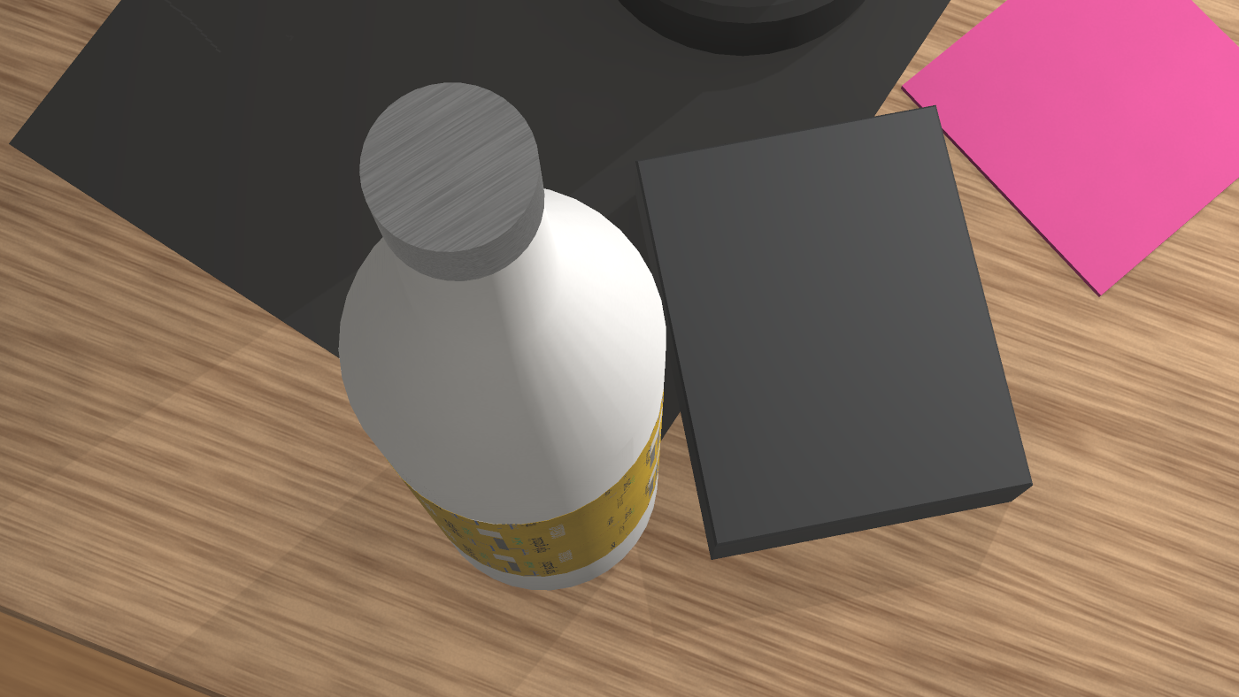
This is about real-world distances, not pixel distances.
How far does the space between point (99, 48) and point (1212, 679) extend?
1.449ft

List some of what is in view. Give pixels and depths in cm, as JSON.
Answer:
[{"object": "box", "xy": [828, 333], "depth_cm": 55.3}]

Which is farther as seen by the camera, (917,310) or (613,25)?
(613,25)

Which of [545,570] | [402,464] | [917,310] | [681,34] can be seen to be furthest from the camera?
[681,34]

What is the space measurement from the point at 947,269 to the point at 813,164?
56 mm

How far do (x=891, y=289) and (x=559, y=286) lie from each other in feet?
0.77

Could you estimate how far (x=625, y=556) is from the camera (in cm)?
57.1

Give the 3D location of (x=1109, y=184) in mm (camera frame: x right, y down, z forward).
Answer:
(171, -57, 599)

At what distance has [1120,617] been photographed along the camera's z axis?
0.56 metres

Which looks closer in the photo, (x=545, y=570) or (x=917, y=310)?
(x=545, y=570)

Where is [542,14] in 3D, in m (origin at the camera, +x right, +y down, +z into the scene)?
(-0.028, -0.121, 0.619)

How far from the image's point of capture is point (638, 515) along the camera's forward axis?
519 mm

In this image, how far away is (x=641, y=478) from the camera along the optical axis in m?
0.46

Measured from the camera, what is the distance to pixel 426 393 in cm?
36.1

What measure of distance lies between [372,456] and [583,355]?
0.23 metres

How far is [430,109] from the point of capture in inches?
11.35

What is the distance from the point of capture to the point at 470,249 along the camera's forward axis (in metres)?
0.28

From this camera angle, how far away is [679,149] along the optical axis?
60.6 cm
